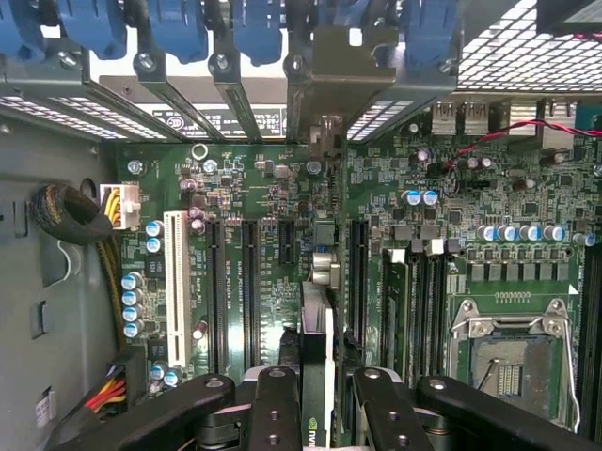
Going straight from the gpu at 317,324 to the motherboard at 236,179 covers 10.8 centimeters.
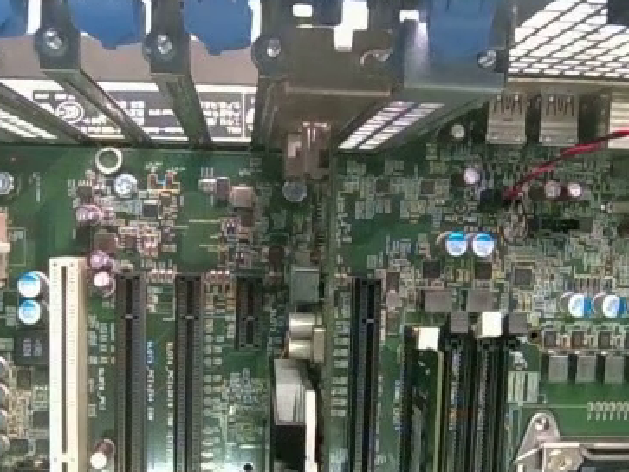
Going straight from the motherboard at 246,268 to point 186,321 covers 2.8 centimeters.
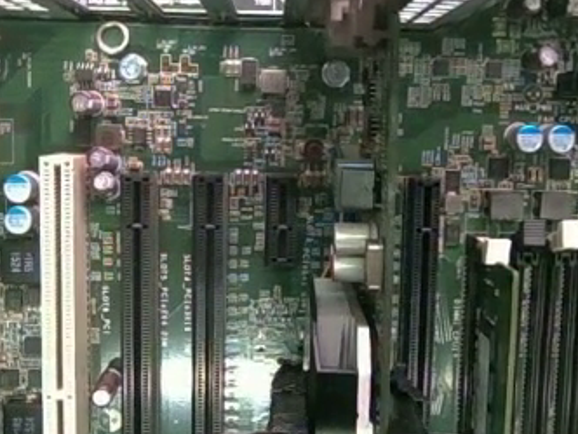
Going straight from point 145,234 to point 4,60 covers 6.4 centimeters.
